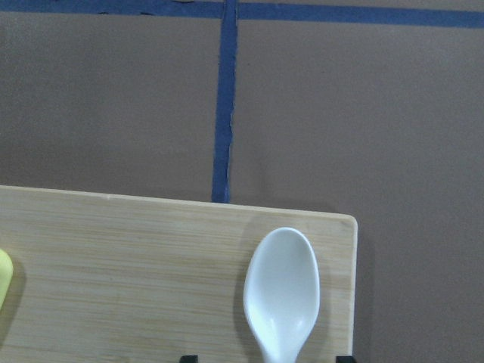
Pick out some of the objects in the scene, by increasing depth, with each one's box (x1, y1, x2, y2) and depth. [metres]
1. white spoon: [244, 228, 320, 363], 0.156 m
2. yellow object: [0, 249, 14, 309], 0.162 m
3. wooden cutting board: [0, 186, 357, 363], 0.167 m
4. blue tape: [212, 0, 237, 203], 0.196 m
5. blue tape: [238, 3, 484, 28], 0.197 m

